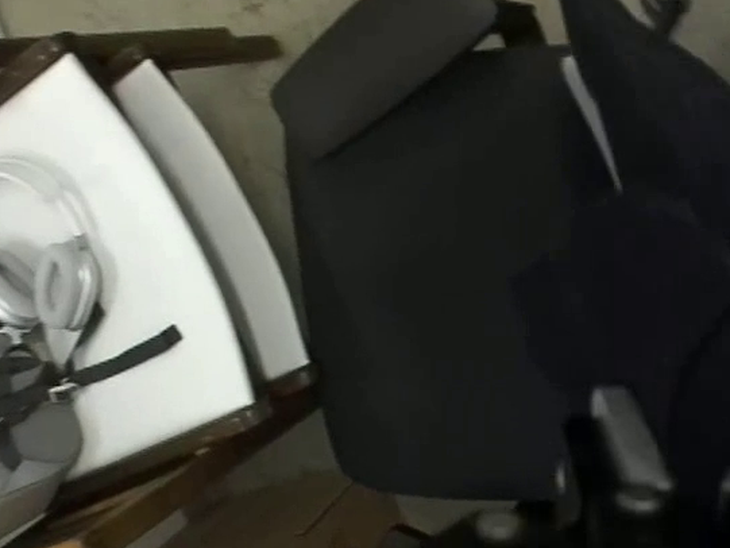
viewer distance to the point at column 359, row 386: 46 inches
the point at column 128, row 271 or the point at column 723, row 327 in front: the point at column 723, row 327
the point at column 60, row 246 depth value: 45 inches
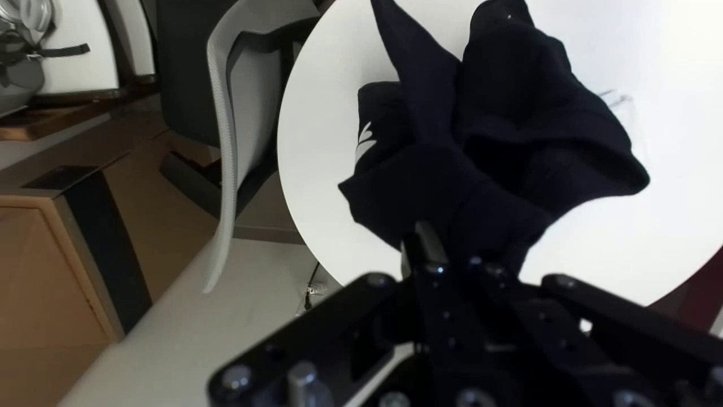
viewer distance to the point at column 176, row 213: 64 inches
the point at column 238, row 339 or the point at column 283, row 268 in front: the point at column 238, row 339
the point at column 159, row 239 depth value: 61 inches
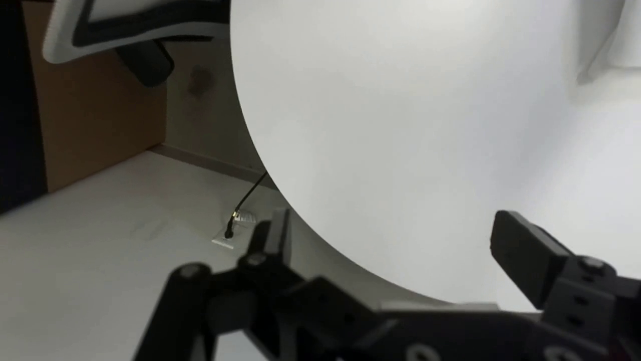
viewer distance to the point at column 218, row 119: 61 inches
the point at column 344, row 150 depth value: 26 inches
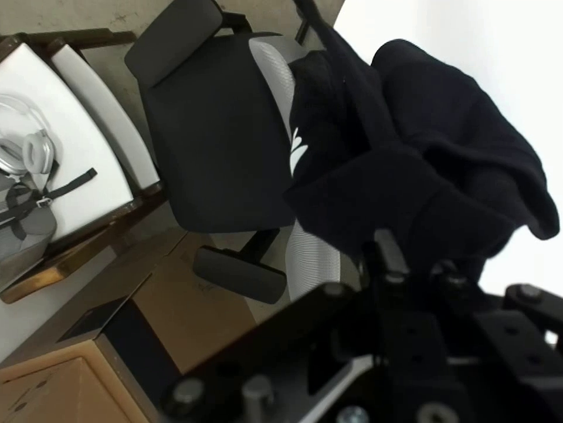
viewer distance to the point at column 223, row 83: 40 inches
the point at column 170, row 58 depth value: 36 inches
